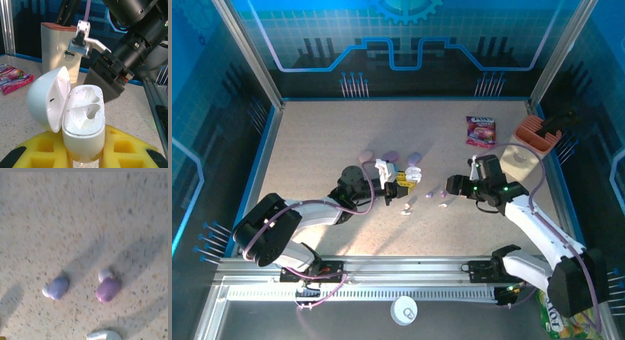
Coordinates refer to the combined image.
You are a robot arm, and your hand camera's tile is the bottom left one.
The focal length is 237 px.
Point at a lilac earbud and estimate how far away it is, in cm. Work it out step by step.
Pixel: (58, 288)
Opposite edges: (46, 296), (68, 281)
Size in the image = √((68 − 46)² + (296 − 281)²) = 27 px
Physical size ≈ 2.6 cm
Depth = focal length × physical size / size in the image = 237 × 2.6 / 27 = 22.8 cm
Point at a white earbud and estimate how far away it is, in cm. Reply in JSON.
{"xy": [105, 339], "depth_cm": 19.1}
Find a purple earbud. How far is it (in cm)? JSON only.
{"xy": [108, 289], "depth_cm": 19.0}
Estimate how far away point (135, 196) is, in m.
0.199
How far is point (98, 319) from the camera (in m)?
0.206
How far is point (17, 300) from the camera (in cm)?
24.6
